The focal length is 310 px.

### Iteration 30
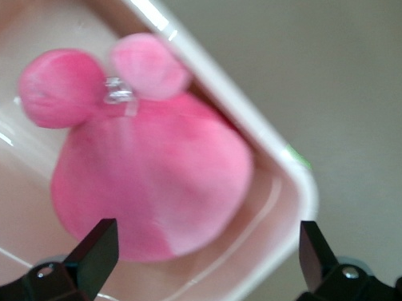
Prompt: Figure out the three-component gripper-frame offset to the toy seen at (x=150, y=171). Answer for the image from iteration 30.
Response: Left by 5.5 centimetres, then up by 0.4 centimetres, then forward by 8.8 centimetres


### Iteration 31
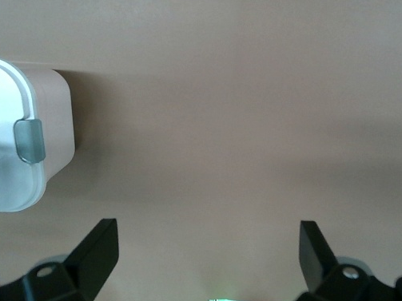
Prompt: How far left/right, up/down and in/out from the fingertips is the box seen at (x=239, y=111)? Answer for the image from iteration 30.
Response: Right by 1.7 centimetres, then up by 5.2 centimetres, then forward by 10.6 centimetres

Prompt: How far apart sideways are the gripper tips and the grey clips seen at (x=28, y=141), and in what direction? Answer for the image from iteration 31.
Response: Left by 28.2 centimetres

